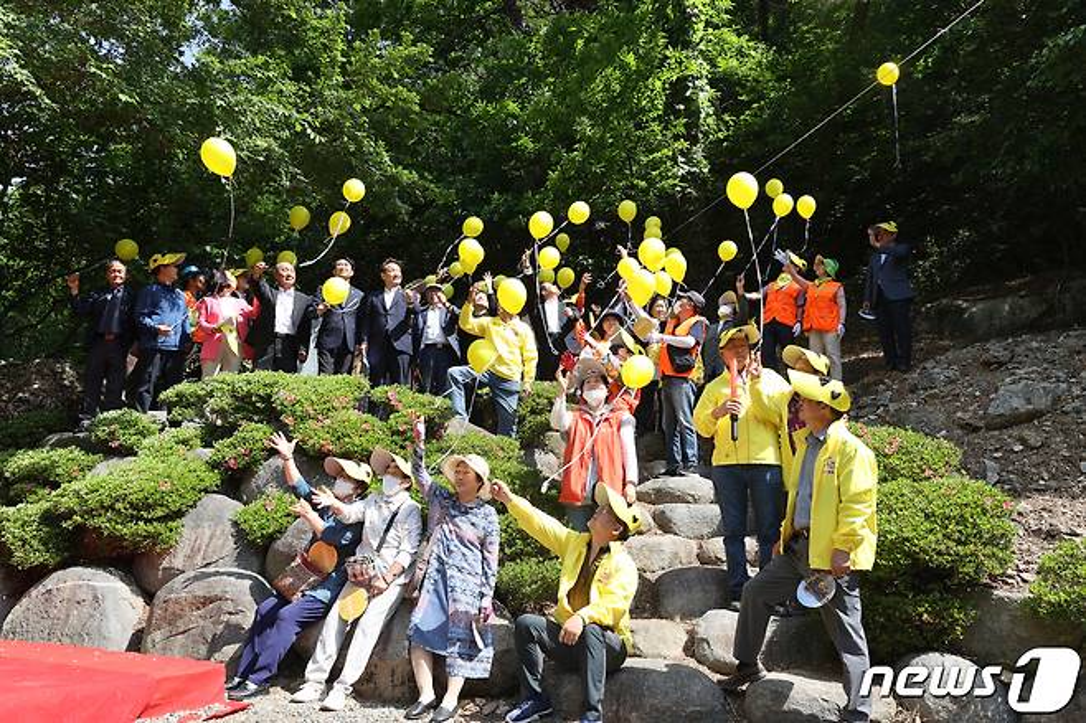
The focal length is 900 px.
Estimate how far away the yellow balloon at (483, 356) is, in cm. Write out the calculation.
Edges: (481, 338), (481, 374)
True size: about 33.1 cm
Size in the image = 374 - 338 = 36 px
Distance from the camera = focal length * true size / size in the image = 900 * 33.1 / 36 = 827.5 cm
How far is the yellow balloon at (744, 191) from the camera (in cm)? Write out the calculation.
Edges: (744, 171), (744, 211)
True size: about 32.4 cm
Size in the image = 211 - 171 = 40 px
Distance from the camera = focal length * true size / size in the image = 900 * 32.4 / 40 = 729.0 cm
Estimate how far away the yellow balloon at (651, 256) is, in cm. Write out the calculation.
Edges: (651, 237), (651, 271)
True size: about 27.0 cm
Size in the image = 271 - 237 = 34 px
Distance from the camera = focal length * true size / size in the image = 900 * 27.0 / 34 = 714.7 cm
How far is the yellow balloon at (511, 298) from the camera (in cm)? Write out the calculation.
Edges: (511, 277), (511, 314)
True size: about 30.4 cm
Size in the image = 314 - 277 = 37 px
Distance from the camera = focal length * true size / size in the image = 900 * 30.4 / 37 = 739.5 cm
